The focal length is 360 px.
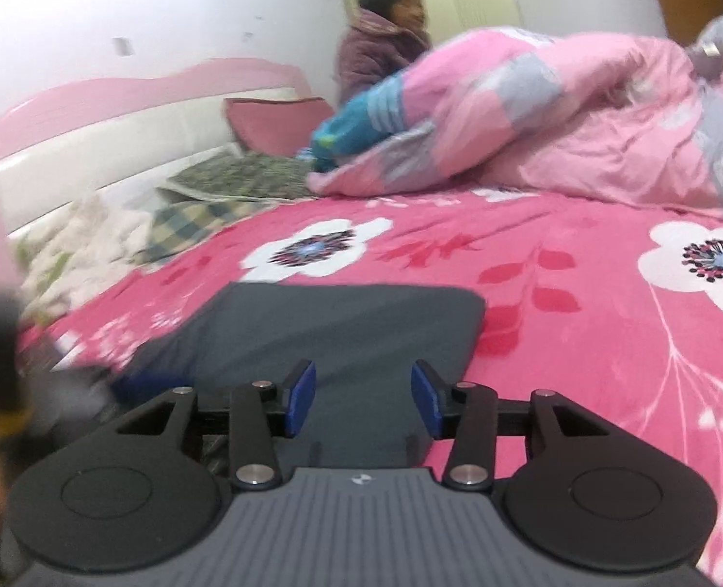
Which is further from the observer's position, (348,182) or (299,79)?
(299,79)

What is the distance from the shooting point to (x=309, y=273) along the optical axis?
502 millimetres

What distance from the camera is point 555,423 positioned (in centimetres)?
6.8

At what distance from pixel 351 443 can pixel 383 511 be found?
0.491 feet

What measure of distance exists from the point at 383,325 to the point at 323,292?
0.08 meters

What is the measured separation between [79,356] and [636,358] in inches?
24.56

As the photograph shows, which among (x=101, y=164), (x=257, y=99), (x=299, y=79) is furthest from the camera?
(x=299, y=79)

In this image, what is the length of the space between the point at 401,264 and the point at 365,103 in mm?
517

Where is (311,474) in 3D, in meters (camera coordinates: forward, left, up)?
(0.057, 0.009, -0.032)

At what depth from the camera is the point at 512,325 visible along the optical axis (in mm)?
285

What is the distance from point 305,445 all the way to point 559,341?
0.20 meters

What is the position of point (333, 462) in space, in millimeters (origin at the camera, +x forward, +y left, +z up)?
(181, 15, -93)

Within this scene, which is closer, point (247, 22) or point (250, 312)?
point (250, 312)

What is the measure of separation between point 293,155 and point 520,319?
1.20 meters

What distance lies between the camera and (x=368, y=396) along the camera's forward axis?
0.707ft

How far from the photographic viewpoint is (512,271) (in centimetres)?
37.2

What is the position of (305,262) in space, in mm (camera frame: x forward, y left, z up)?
(547, 87, 47)

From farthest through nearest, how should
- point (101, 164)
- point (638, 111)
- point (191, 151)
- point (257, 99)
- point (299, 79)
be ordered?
point (299, 79) → point (257, 99) → point (191, 151) → point (101, 164) → point (638, 111)

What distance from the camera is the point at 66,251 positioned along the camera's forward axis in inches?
23.64

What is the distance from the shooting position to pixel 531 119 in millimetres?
567

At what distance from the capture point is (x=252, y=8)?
1293 mm

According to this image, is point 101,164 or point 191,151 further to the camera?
point 191,151

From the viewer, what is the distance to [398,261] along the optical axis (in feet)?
1.54
